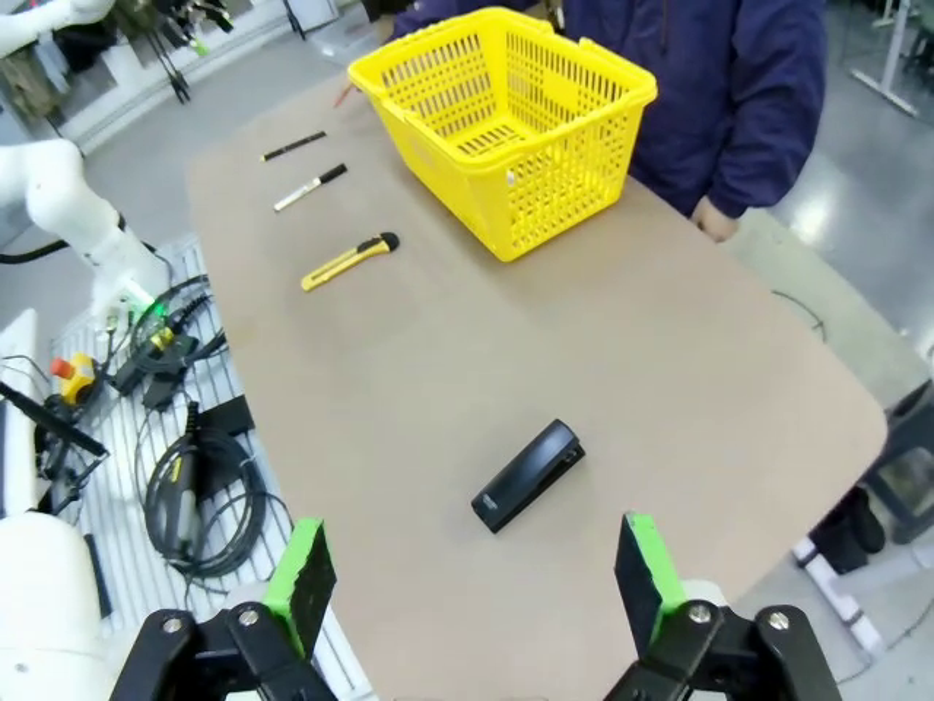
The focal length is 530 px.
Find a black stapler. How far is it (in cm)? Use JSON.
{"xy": [552, 453], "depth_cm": 45.9}
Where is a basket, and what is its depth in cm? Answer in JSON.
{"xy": [514, 117], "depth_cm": 78.8}
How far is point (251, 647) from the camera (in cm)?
8.3
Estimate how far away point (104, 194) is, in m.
2.843
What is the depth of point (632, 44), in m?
0.664
